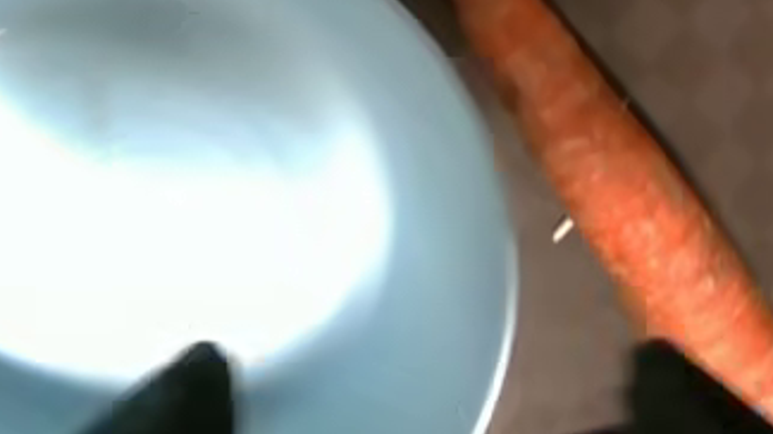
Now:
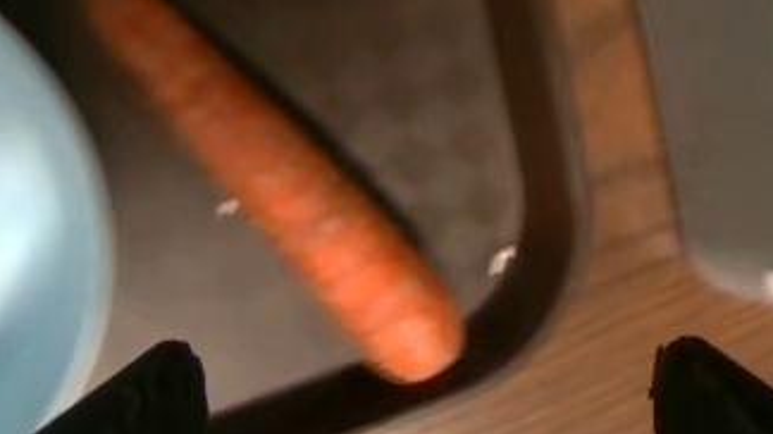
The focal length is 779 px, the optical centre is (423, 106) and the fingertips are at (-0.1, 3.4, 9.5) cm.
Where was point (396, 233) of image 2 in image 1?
[759, 293]
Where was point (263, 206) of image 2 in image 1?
[630, 253]
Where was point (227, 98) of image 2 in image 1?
[609, 129]
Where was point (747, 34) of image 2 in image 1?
out of view
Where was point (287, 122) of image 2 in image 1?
[662, 159]
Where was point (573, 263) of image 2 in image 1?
out of view
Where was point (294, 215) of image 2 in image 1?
[667, 270]
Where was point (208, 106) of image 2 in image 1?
[589, 136]
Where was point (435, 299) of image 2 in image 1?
out of view
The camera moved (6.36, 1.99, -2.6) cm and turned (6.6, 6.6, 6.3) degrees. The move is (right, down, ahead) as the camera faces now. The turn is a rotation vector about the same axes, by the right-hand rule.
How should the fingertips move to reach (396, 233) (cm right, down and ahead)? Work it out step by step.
In image 1: (759, 293)
Lens distortion: small
With the camera's turn undone = (759, 293) rotated by (-6.6, -6.6, -6.3) degrees = (689, 347)
Shift in x = 689 - 396 = 293 px
Pixels from centre = 689 - 423 = 266 px
Depth = (focal length * move right - pixels from centre * move ahead) / shift = (779 * 6.36 - 266 * (-2.6)) / 293 = (4954.44 - (-691.6)) / 293 = 5646.04 / 293 = 19.3 cm
Right of the camera = (x - centre x) * depth / focal length = (396 - 423) * 19.3 / 779 = -0.7 cm
Down from the camera = (y - centre y) * depth / focal length = (233 - 106) * 19.3 / 779 = 3.1 cm
From the fingertips = (right, down, depth) - fingertips = (-0.7, 3.1, 19.3) - (-0.1, 3.4, 9.5) = (-0.6, -0.3, 9.8) cm
Is that point where the fingertips would close? no
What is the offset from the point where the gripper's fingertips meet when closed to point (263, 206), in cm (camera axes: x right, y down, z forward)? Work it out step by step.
In image 1: (630, 253)
Lens distortion: small
With the camera's turn undone = (630, 253) rotated by (-6.6, -6.6, -6.3) degrees = (560, 324)
Shift in x = 560 - 263 = 297 px
Pixels from centre = 560 - 423 = 137 px
Depth = (focal length * move right - pixels from centre * move ahead) / shift = (779 * 6.36 - 137 * (-2.6)) / 297 = (4954.44 - (-356.2)) / 297 = 5310.64 / 297 = 17.9 cm
Right of the camera = (x - centre x) * depth / focal length = (263 - 423) * 17.9 / 779 = -3.7 cm
Down from the camera = (y - centre y) * depth / focal length = (206 - 106) * 17.9 / 779 = 2.3 cm
From the fingertips = (right, down, depth) - fingertips = (-3.7, 2.3, 17.9) - (-0.1, 3.4, 9.5) = (-3.6, -1.1, 8.4) cm
Is that point where the fingertips would close? no
